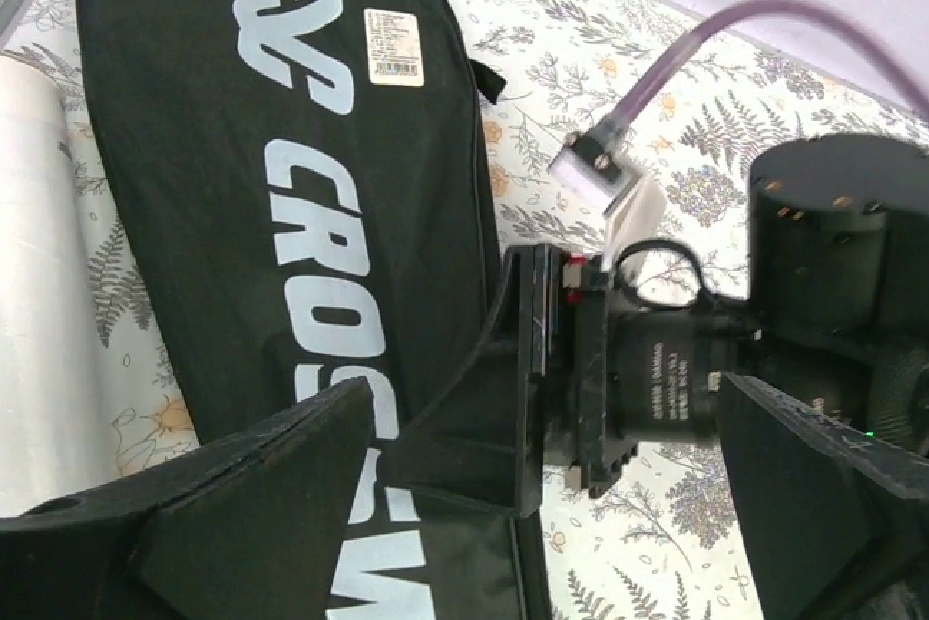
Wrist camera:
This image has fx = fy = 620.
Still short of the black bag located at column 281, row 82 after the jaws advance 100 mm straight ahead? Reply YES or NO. YES
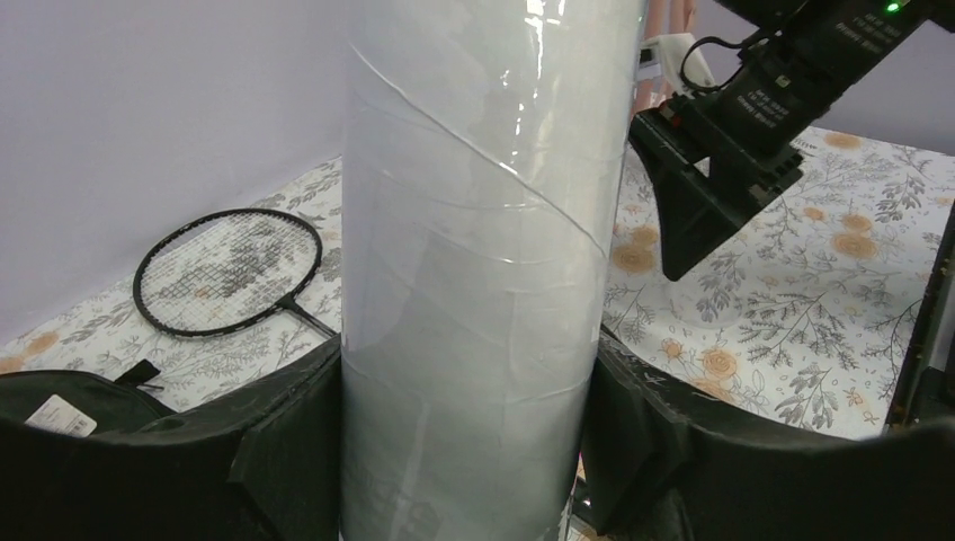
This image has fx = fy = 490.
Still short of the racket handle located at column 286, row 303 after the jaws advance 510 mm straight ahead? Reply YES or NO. NO
